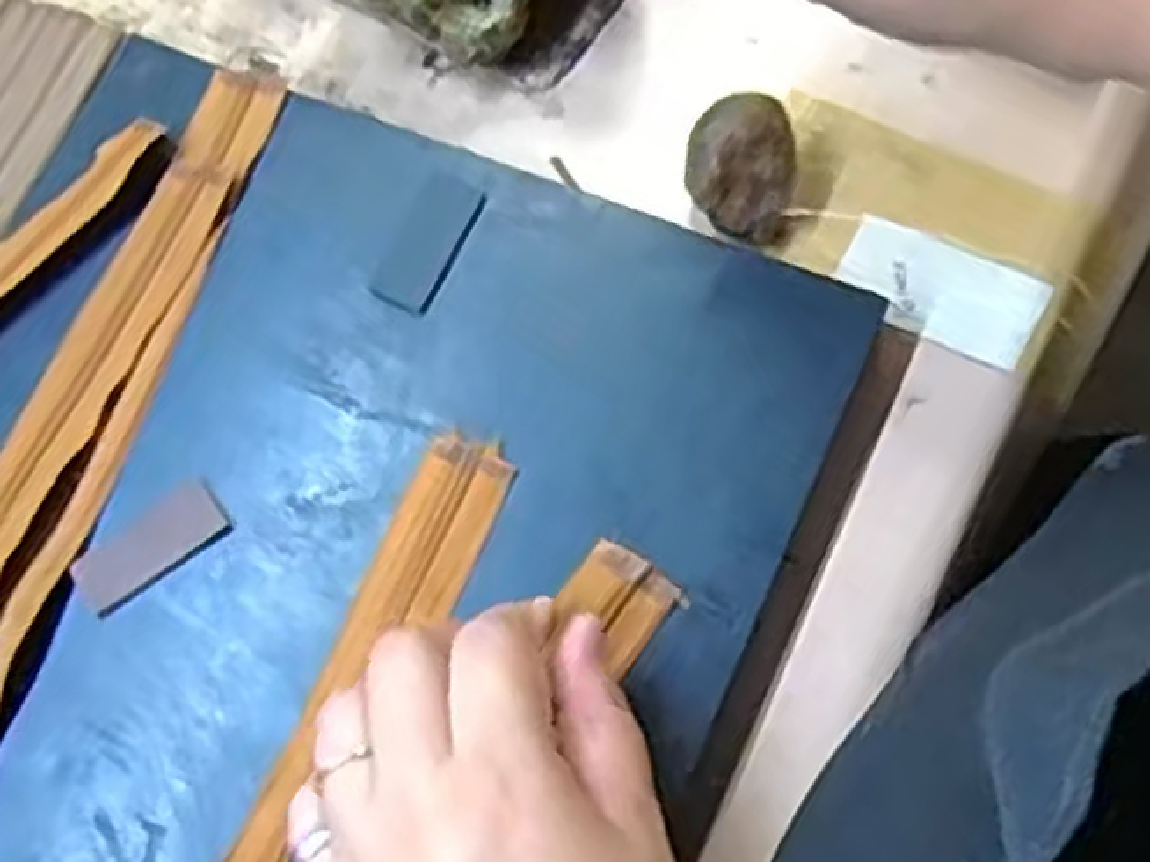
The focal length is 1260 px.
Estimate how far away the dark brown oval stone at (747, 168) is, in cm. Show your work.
Endpoints: (742, 92), (742, 242)
True size ≈ 5.2 cm
Apparent size = 242 − 92 = 150 px
Distance = focal length × true size / apparent size = 1260 × 5.2 / 150 = 43.7 cm
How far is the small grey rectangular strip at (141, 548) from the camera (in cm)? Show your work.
Endpoints: (77, 593), (217, 498)
True size ≈ 5.4 cm
Apparent size = √((217 − 77)² + (593 − 498)²) = 169 px
Distance = focal length × true size / apparent size = 1260 × 5.4 / 169 = 40.3 cm
